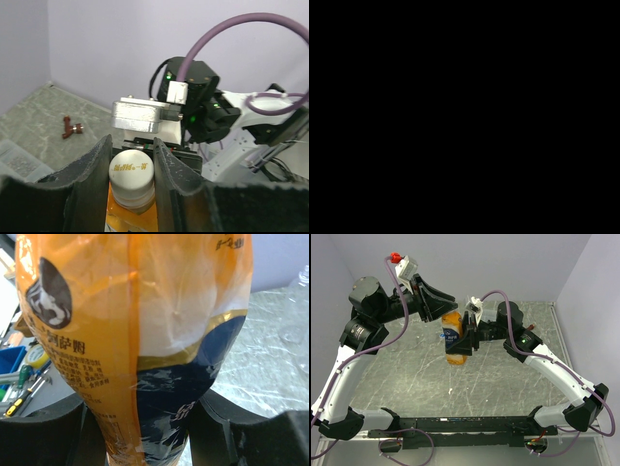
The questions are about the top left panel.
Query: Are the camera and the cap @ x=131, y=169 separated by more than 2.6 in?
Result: Yep
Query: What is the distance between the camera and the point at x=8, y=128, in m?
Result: 0.711 m
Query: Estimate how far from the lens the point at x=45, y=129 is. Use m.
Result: 0.755 m
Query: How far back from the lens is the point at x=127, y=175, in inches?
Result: 5.0 in
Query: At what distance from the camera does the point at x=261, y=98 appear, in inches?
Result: 16.0 in
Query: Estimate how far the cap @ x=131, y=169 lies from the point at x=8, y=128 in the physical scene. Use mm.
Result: 773 mm
